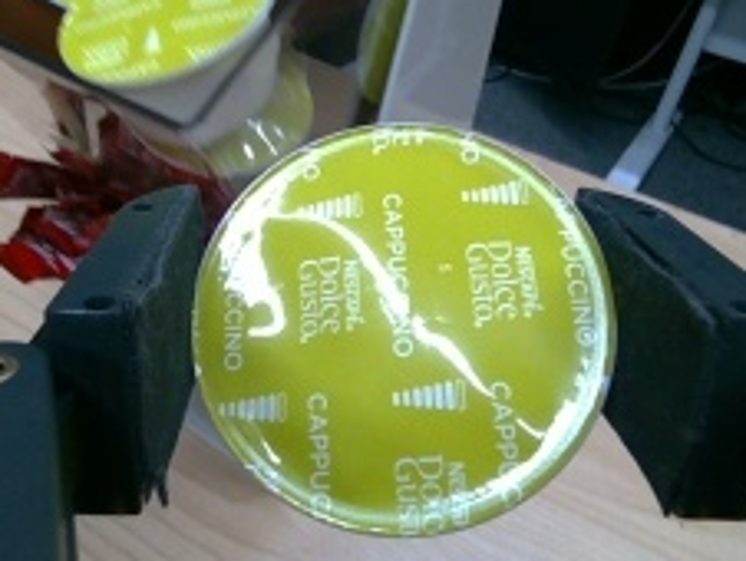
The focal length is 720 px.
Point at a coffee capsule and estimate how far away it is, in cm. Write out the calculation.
Position in the image: (404, 325)
Edges: (193, 330), (615, 330)
Apparent span = 615 - 193 = 422 px
Physical span ≈ 4.6 cm
Depth = focal length × physical span / apparent span = 720 × 4.6 / 422 = 7.8 cm
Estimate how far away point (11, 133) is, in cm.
49.6
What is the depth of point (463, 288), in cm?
7.7
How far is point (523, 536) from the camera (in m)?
0.30
